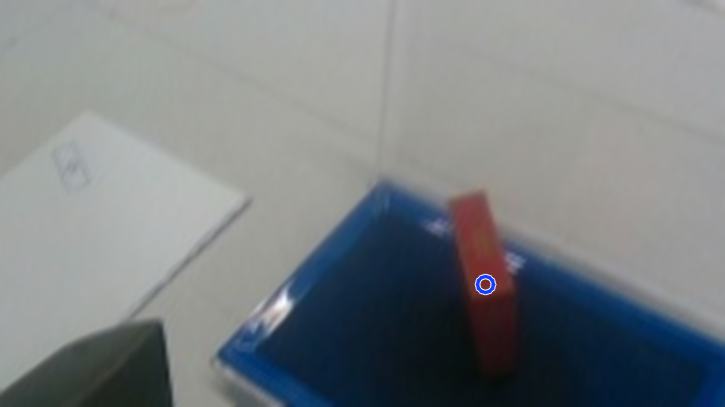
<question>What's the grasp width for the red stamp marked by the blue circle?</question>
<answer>1.2 centimeters</answer>
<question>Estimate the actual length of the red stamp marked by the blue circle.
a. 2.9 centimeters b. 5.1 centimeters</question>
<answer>b</answer>
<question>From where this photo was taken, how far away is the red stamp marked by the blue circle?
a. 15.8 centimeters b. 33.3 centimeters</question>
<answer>a</answer>
